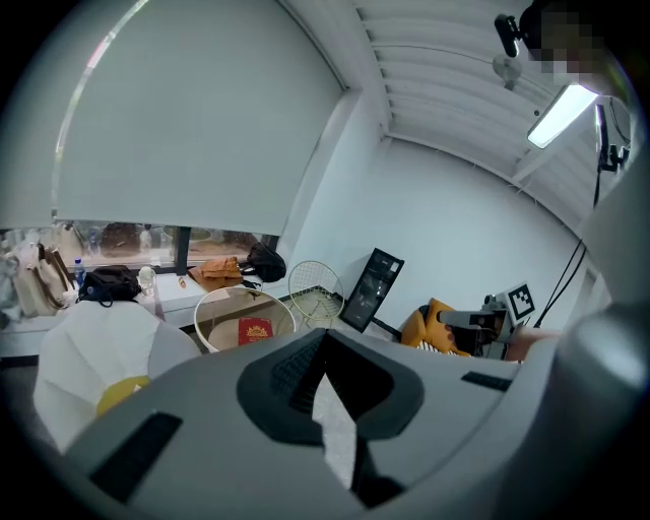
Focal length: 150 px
**Question:** From where this photo was taken, how far away is pixel (233, 179)? Answer in m. Round it.
**Answer:** 0.9

**Question:** Camera-to-pixel (311, 254) range? Answer in m. Round it.
**Answer:** 1.9

**Question:** Which of pixel (274, 310) and pixel (461, 242) is at the greater distance from the camera?
**Answer:** pixel (461, 242)

**Question:** What's the camera's distance to pixel (333, 168)? Answer in m. Round it.
**Answer:** 1.4

**Question:** how far is pixel (456, 235) from pixel (429, 225) in real life
Answer in m. Round it.
**Answer:** 0.4

**Question:** Camera distance of pixel (429, 225)? Answer in m. Round it.
**Answer:** 1.9

